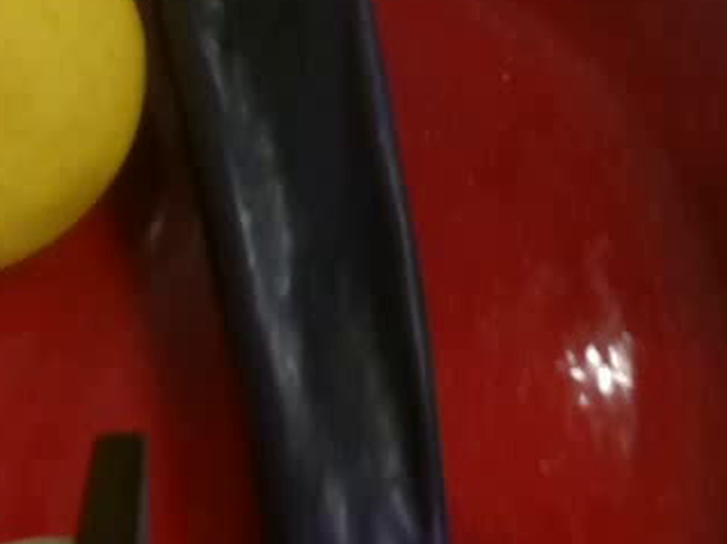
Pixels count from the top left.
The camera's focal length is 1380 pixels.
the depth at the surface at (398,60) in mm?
270

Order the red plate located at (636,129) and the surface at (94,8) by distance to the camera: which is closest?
surface at (94,8)

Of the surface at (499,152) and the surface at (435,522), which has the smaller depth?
surface at (435,522)

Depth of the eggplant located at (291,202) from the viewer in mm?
237

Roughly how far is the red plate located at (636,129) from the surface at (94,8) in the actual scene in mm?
106

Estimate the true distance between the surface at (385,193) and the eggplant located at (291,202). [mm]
16

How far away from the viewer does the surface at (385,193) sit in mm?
240

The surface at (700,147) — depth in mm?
261

